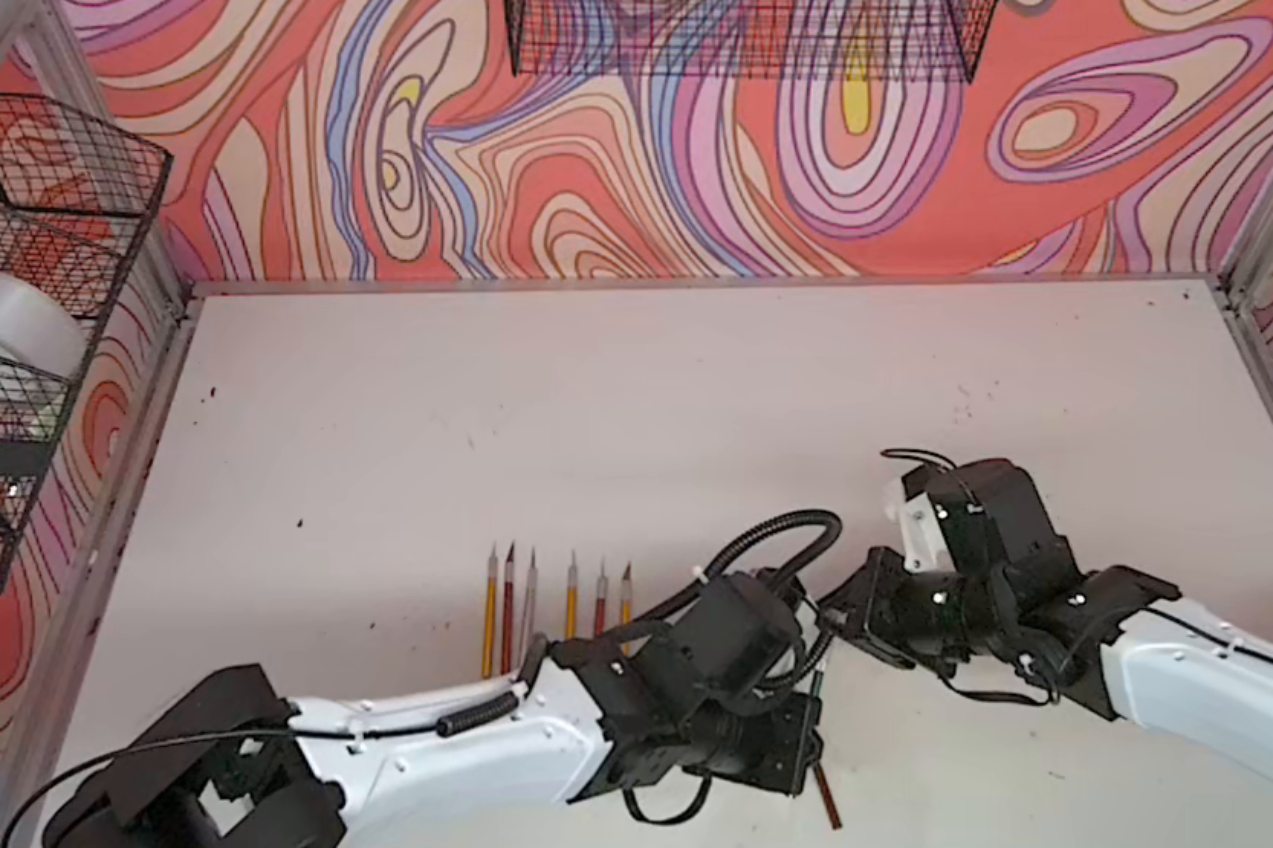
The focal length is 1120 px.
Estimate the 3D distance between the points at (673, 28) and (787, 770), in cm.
67.1
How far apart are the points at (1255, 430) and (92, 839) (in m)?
1.065
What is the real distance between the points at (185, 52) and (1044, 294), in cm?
91.4
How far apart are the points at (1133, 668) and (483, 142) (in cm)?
79.8
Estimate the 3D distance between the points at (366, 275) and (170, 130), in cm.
25.0
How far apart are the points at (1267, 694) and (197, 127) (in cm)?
102.9
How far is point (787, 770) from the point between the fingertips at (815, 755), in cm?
10.7
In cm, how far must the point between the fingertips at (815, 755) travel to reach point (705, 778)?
12.9
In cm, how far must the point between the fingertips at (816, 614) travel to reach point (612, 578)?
20.6
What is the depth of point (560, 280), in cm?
126.2
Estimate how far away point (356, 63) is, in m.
1.063
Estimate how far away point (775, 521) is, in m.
0.670
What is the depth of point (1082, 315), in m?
1.211
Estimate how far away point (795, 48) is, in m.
1.064
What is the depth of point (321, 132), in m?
1.120
